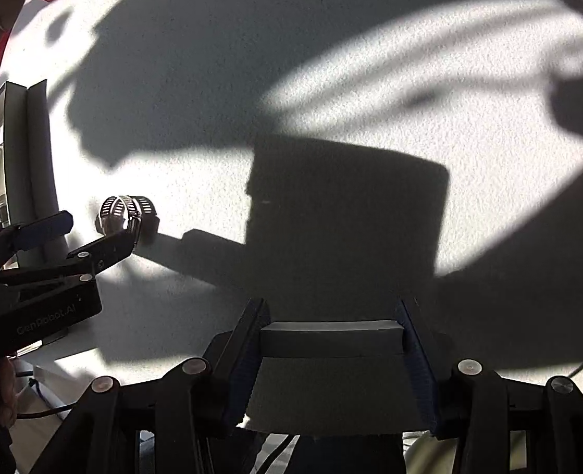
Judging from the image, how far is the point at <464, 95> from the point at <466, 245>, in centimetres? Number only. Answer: 9.5
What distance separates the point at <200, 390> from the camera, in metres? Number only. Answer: 0.073
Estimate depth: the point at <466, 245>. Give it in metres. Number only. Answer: 0.174
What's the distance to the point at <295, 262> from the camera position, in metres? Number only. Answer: 0.197
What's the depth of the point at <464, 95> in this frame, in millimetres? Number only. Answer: 166
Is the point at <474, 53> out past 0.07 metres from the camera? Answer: yes
